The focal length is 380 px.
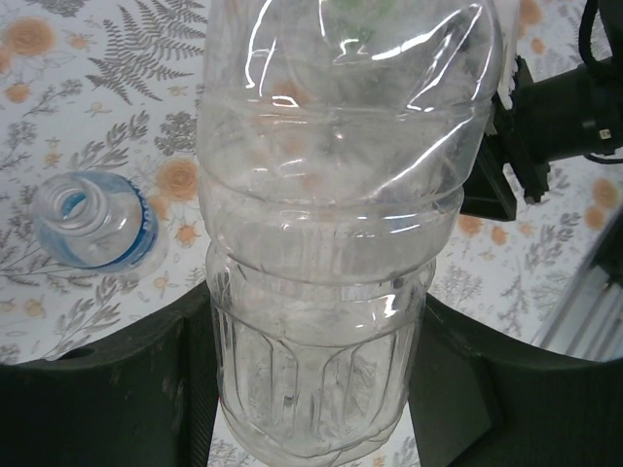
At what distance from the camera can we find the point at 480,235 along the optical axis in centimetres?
42.2

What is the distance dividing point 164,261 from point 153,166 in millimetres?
90

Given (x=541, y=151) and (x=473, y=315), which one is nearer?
(x=541, y=151)

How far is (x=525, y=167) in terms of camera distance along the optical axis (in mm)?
262

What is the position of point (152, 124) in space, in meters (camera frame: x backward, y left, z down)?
(-0.365, 0.150, -0.106)

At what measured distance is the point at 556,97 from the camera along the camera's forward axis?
0.797 ft

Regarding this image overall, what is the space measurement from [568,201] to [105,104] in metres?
0.53

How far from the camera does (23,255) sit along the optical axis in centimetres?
31.8

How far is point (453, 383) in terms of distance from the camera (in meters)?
0.08

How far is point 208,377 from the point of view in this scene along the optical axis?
0.382 feet

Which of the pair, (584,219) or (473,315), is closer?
(473,315)

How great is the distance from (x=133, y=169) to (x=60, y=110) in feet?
0.28

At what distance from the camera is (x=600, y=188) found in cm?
47.4

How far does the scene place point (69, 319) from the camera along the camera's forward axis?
0.32 meters

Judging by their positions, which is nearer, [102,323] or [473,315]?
[102,323]

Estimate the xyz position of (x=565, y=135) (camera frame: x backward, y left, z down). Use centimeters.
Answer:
(-24.4, -16.6, -6.4)

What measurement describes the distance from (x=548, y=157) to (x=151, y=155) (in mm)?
329
